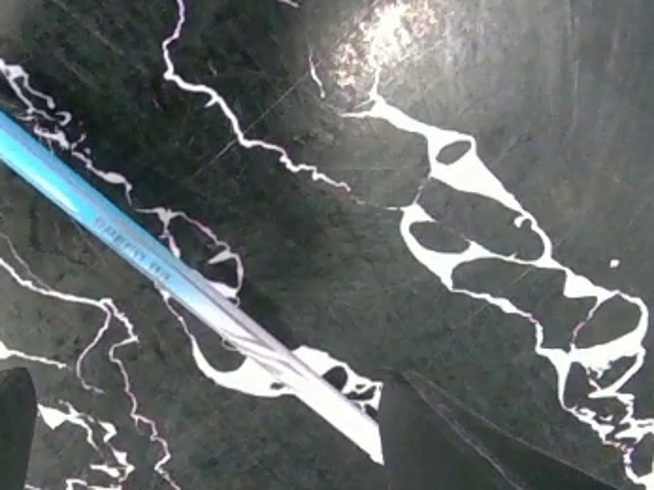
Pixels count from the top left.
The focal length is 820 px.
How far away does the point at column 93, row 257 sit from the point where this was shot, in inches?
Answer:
6.7in
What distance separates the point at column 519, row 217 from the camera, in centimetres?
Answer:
18.4cm
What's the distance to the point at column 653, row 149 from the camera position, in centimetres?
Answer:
18.2cm
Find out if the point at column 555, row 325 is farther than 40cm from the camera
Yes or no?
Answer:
No
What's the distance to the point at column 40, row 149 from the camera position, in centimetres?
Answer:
15.2cm
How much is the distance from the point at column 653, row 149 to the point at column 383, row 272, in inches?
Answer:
2.4in
